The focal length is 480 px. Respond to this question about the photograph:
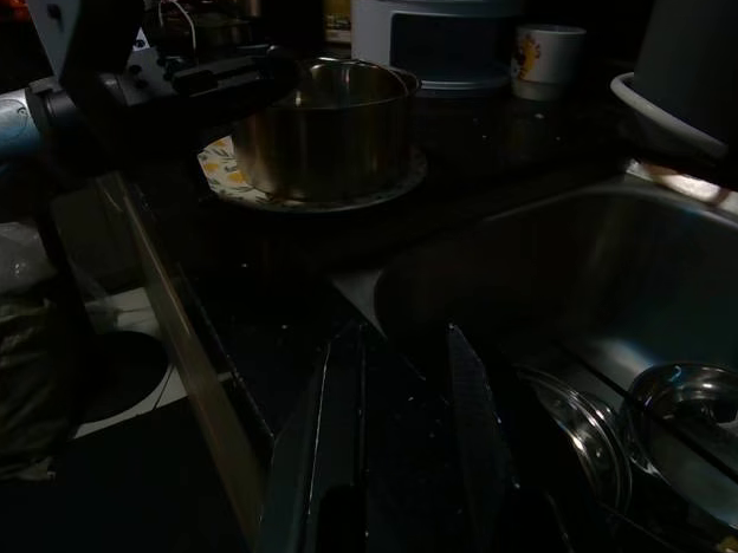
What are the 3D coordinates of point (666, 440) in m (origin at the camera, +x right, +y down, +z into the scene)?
(0.260, 0.143, 0.413)

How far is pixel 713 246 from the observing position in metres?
0.441

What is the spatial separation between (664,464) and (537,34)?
0.495 m

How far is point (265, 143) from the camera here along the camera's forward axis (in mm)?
318

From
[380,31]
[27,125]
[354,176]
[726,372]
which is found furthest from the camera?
[380,31]

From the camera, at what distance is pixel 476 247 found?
418 millimetres

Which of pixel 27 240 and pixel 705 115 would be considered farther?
pixel 27 240

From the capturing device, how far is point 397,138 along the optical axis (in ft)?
1.137

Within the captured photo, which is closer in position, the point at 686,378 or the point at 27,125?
the point at 27,125

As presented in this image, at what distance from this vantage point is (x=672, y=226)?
1.510ft

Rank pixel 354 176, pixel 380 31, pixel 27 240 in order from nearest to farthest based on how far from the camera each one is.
pixel 354 176 < pixel 380 31 < pixel 27 240

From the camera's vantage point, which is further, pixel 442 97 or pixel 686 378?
pixel 442 97

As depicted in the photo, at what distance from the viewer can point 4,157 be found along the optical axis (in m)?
0.237

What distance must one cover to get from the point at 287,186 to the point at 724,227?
397mm

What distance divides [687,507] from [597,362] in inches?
6.67

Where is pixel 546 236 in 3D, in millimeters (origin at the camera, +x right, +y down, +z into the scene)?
(175, -40, 467)

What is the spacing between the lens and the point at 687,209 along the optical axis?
1.484 ft

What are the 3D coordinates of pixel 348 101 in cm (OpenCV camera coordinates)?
(-1.9, -16.2, 43.2)

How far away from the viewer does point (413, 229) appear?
0.377 metres

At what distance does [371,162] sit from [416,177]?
0.167 ft

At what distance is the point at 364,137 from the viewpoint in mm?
323

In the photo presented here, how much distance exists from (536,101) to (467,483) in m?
0.639

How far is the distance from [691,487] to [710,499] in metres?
0.013
